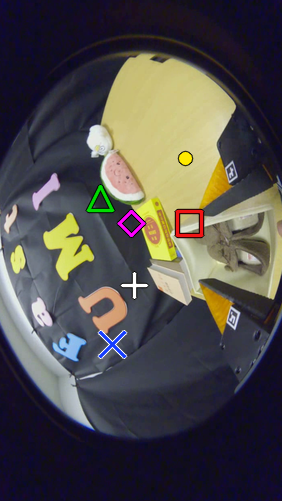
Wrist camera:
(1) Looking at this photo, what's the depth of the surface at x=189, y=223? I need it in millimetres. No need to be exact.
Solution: 240mm
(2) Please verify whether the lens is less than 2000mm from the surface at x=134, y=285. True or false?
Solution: true
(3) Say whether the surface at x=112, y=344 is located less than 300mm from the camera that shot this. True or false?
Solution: false
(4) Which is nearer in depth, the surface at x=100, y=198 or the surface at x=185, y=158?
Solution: the surface at x=185, y=158
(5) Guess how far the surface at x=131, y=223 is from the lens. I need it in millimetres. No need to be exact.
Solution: 855mm
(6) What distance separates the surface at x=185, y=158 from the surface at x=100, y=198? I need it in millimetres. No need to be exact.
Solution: 674mm
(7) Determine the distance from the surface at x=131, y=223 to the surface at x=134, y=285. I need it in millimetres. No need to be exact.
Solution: 425mm
